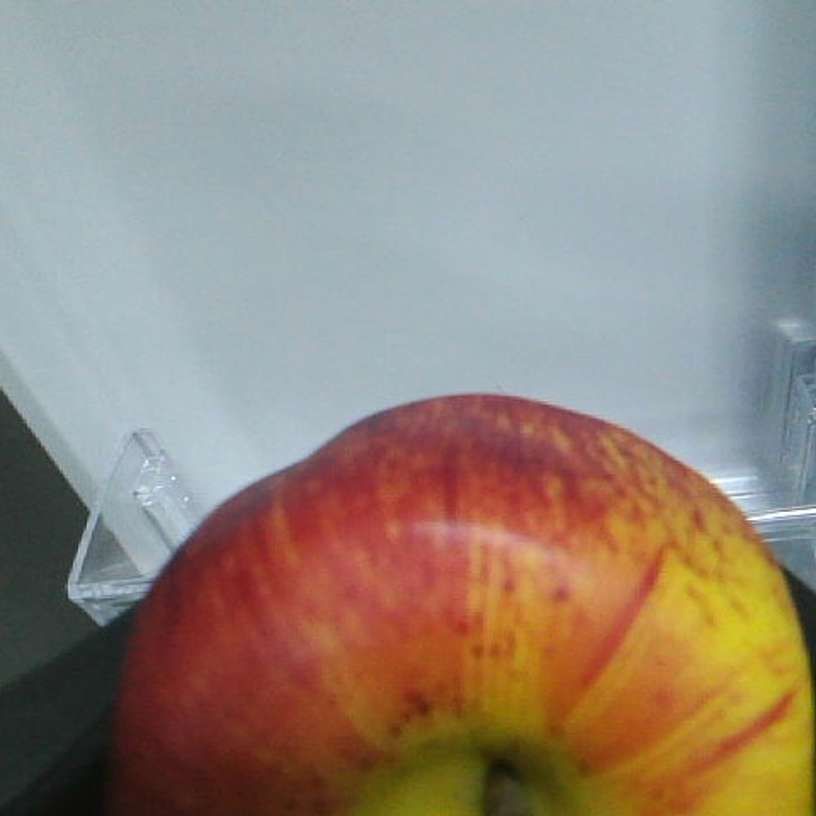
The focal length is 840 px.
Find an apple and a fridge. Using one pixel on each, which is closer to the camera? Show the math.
Apple: at (487, 607), depth ≈ 7.3 cm
Fridge: at (721, 228), depth ≈ 32.1 cm
Depths: 7.3 < 32.1
Closer to the camera: apple
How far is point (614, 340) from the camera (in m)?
0.362
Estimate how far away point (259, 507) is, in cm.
7.7
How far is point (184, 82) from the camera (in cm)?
28.9
